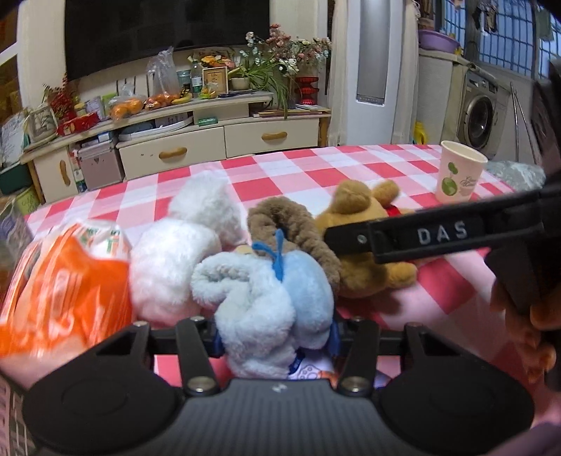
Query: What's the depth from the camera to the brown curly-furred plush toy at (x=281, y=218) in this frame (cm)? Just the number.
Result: 16.8
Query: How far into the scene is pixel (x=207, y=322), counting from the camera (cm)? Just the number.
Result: 11.0
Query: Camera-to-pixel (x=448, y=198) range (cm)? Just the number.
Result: 28.3
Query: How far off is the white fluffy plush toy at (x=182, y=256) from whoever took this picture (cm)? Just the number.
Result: 15.5
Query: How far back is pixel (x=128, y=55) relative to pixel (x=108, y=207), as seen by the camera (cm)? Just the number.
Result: 58.9
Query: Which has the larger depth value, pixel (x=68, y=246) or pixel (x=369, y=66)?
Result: pixel (x=369, y=66)
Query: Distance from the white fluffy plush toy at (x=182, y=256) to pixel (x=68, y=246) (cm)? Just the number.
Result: 7.5
